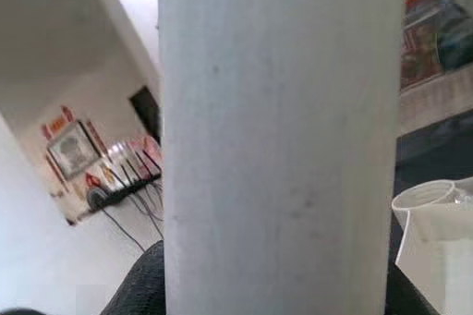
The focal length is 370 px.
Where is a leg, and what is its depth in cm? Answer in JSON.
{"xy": [279, 212], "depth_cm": 5.3}
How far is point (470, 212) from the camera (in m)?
0.332
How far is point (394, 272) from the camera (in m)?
0.072
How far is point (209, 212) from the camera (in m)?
0.055
